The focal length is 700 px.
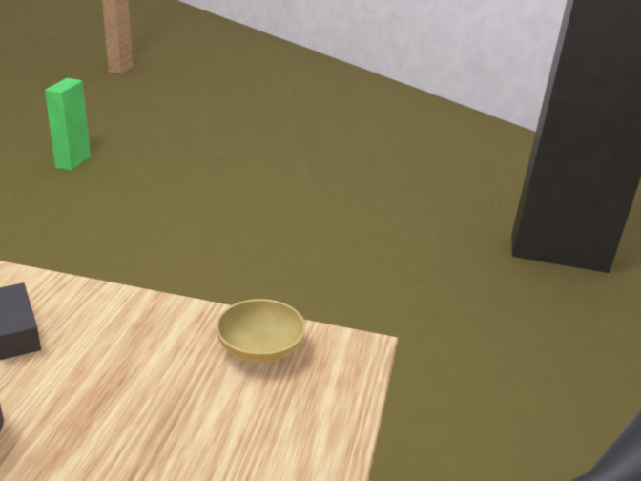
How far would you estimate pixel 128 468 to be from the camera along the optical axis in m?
0.638

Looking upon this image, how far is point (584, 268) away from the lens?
221.4 centimetres

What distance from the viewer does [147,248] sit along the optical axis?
7.054ft

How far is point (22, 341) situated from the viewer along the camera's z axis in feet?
2.462

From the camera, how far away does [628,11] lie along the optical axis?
72.02 inches

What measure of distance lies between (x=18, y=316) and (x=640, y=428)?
0.626 meters

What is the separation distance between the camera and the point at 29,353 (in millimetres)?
762

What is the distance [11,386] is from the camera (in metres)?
0.718

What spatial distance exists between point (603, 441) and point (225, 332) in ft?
3.724

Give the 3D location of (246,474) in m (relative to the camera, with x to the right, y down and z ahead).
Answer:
(-0.068, 0.215, 0.640)

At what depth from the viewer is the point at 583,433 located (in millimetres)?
1592

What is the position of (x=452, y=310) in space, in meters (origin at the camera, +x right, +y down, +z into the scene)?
(0.374, 0.198, 1.974)

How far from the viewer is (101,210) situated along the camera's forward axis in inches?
92.03

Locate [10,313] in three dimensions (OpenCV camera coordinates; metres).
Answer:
(-0.342, 0.080, 0.768)
